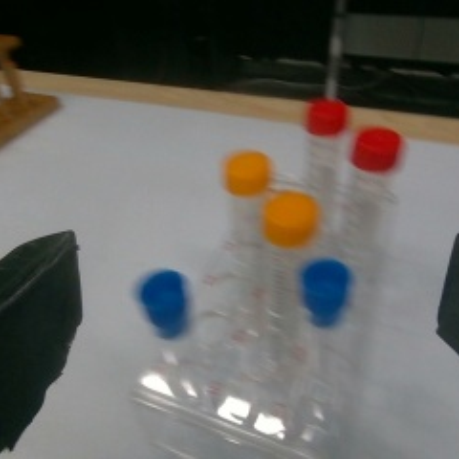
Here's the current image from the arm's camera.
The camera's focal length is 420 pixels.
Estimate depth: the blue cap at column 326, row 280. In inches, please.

5.1 inches.

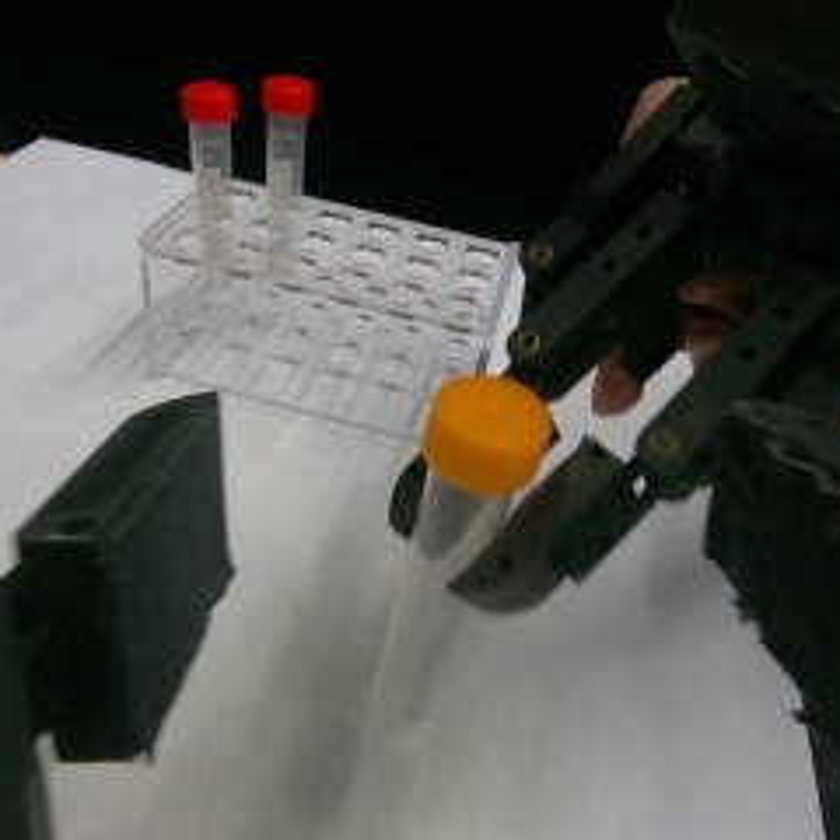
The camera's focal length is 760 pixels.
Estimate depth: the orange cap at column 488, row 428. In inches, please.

5.0 inches.

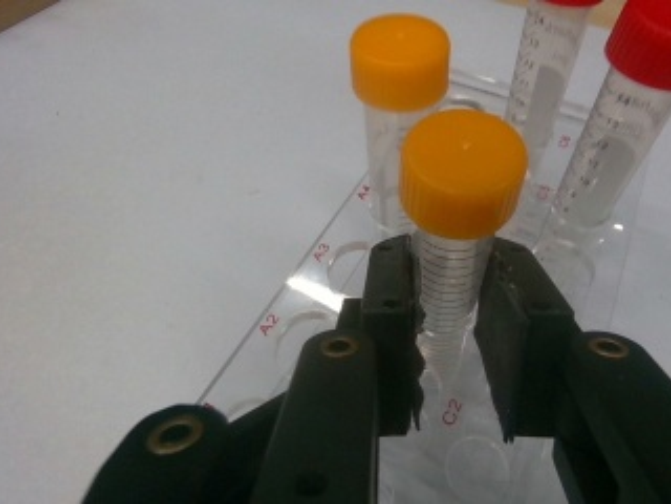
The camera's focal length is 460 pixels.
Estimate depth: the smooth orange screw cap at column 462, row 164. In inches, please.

2.3 inches.

